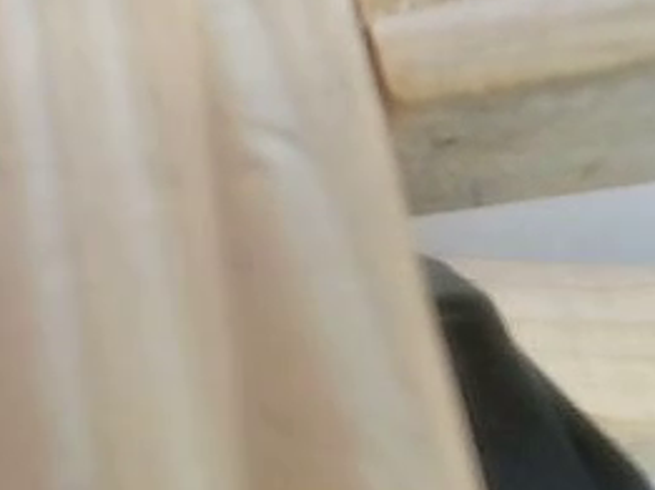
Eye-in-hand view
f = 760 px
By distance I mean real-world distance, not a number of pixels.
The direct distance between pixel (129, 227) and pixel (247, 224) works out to 0.4 inches.
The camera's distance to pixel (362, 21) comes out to 2.5 inches.
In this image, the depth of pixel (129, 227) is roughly 2.2 inches.
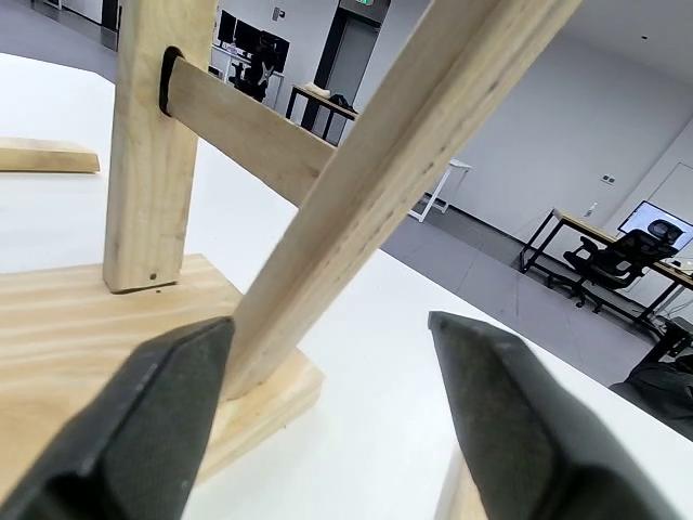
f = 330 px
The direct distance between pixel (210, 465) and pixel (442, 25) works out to 7.1 inches.
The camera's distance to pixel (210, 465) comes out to 5.9 inches.
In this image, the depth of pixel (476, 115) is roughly 3.8 inches.
